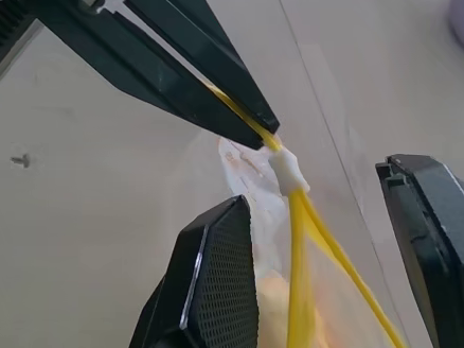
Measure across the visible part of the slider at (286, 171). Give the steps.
True span ~ 1.2 cm
Opposite edges: (277, 151), (295, 189)
Span in pixels = sqrt((295 - 277)**2 + (189 - 151)**2) = 42 px
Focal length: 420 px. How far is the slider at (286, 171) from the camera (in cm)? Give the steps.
Depth = focal length * true span / span in pixels = 420 * 1.2 / 42 = 12.0 cm
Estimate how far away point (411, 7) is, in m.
0.510
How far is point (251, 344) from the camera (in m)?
0.082
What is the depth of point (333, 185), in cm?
31.1
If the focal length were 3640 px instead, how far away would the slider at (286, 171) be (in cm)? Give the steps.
Depth = focal length * true span / span in pixels = 3640 * 1.2 / 42 = 104.0 cm
